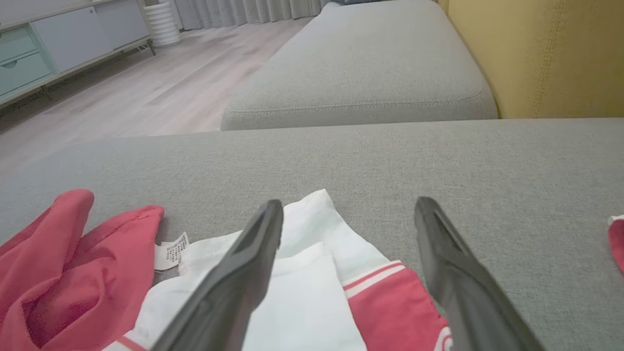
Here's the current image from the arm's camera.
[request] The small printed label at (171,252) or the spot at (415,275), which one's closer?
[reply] The spot at (415,275).
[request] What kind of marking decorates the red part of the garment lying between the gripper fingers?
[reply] It has white stripes running across the red fabric near its edges.
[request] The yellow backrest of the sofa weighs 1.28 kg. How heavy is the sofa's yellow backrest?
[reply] The yellow backrest weighs 1.28 kg.
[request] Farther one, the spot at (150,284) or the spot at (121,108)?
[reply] The spot at (121,108).
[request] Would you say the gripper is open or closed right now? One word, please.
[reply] Open
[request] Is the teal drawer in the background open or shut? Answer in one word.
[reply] Shut
